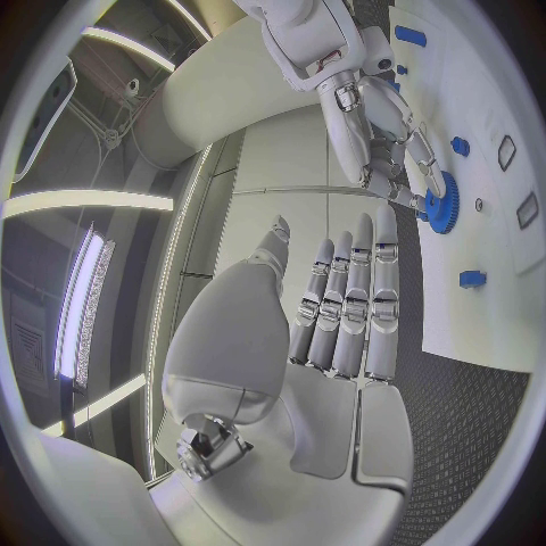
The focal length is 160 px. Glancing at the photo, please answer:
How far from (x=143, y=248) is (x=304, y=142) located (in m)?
1.863

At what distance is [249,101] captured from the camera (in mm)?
878

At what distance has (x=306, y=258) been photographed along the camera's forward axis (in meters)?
0.905

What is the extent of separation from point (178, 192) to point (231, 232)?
83.9 cm

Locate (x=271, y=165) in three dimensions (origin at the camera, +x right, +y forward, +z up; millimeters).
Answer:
(-35, 1077, 669)

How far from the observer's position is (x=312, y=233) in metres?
0.915

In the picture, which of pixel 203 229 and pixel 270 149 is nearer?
pixel 270 149

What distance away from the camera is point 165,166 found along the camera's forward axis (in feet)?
4.351

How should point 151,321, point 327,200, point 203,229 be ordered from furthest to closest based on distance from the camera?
1. point 203,229
2. point 151,321
3. point 327,200

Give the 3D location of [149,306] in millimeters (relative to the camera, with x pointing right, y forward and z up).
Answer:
(-1266, 1241, -256)

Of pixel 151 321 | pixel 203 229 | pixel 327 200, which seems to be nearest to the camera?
pixel 327 200

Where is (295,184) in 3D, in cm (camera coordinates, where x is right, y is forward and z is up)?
(13.2, 99.4, 49.4)

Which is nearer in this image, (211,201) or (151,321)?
(151,321)

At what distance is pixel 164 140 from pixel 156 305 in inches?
50.12

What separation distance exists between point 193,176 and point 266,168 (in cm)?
81.6

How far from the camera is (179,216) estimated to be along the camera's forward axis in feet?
4.259

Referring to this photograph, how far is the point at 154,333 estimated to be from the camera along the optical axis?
120.0 cm

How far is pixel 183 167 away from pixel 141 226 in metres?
0.732

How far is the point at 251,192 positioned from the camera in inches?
43.31

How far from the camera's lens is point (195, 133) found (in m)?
1.062

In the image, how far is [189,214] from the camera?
1474mm

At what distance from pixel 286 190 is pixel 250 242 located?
1.246 ft
